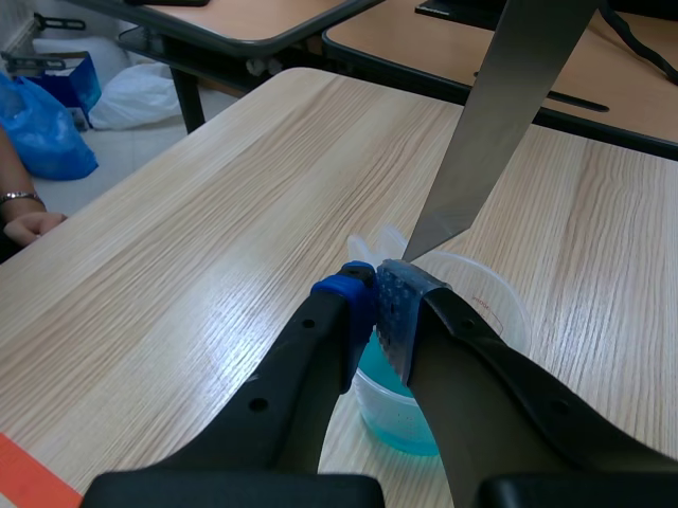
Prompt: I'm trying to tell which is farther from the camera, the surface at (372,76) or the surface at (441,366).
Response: The surface at (372,76)

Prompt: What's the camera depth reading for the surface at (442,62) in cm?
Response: 64.3 centimeters

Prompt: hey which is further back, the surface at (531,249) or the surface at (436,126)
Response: The surface at (436,126)

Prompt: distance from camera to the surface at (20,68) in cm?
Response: 192.7 centimeters

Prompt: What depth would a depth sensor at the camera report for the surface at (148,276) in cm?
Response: 33.3 centimeters

